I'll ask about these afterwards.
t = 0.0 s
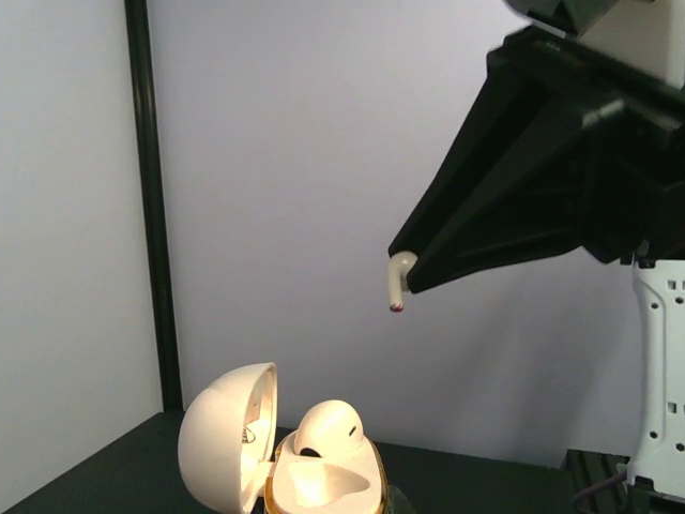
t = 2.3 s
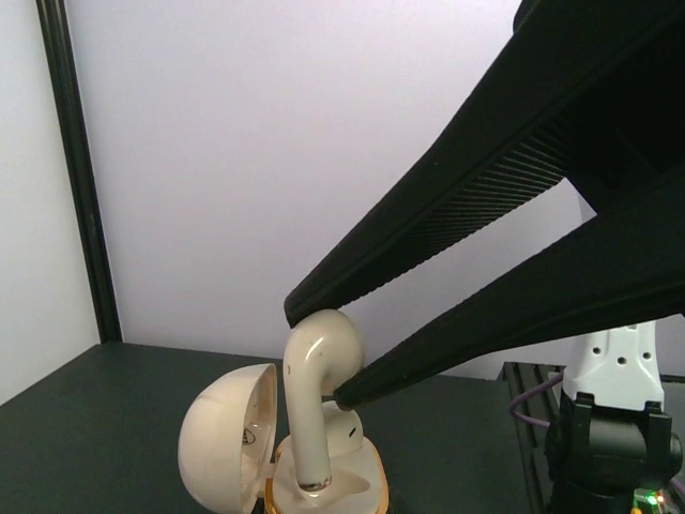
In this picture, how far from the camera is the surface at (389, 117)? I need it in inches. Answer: 26.5
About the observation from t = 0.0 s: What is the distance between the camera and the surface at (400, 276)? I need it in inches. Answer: 8.1
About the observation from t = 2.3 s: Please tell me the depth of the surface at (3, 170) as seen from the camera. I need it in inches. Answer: 26.3
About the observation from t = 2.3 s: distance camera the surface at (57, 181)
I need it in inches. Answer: 30.1
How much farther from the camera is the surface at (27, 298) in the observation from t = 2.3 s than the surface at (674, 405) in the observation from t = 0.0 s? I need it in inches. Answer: 13.0
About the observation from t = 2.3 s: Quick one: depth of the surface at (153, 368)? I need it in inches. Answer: 29.3
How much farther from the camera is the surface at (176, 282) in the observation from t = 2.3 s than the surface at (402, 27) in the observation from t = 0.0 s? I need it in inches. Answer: 5.5
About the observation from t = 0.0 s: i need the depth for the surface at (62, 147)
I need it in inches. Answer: 27.7
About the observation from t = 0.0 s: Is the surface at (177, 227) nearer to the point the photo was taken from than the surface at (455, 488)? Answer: no
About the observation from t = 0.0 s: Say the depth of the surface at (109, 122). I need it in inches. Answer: 31.2
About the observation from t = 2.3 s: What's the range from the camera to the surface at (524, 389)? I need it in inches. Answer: 26.0
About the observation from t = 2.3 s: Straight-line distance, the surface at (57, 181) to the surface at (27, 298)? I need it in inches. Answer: 7.9
